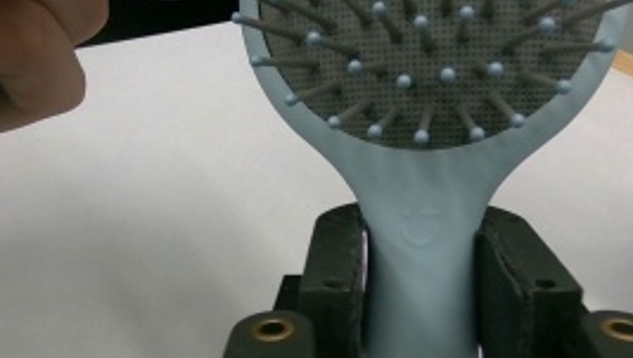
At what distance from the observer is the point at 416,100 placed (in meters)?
0.090

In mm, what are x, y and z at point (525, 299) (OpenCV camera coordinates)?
(29, 17, 69)

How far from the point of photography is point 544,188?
0.276m

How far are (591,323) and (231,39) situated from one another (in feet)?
1.326

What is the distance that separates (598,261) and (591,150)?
10.2 cm

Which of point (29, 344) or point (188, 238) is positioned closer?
point (29, 344)

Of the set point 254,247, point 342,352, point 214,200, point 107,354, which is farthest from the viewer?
point 214,200

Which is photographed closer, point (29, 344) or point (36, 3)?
point (36, 3)

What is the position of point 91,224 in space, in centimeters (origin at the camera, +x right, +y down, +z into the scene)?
(-10.5, 2.2, 25.4)

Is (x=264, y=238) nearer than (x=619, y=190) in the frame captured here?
Yes

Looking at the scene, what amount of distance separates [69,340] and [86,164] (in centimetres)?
11.8

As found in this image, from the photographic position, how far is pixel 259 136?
1.042 feet

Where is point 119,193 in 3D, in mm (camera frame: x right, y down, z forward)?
(-99, 8, 274)

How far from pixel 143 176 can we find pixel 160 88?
0.327 ft

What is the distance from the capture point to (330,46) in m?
0.091

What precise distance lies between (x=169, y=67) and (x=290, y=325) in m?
0.350

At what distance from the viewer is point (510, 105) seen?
88 mm

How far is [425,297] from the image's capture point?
86mm

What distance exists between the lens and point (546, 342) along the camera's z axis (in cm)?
6.8

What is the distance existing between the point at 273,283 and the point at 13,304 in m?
0.103

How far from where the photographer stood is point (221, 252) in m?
0.239

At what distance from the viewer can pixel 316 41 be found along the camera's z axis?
89 millimetres

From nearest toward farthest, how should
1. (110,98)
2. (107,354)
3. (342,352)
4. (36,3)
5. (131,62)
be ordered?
1. (342,352)
2. (36,3)
3. (107,354)
4. (110,98)
5. (131,62)
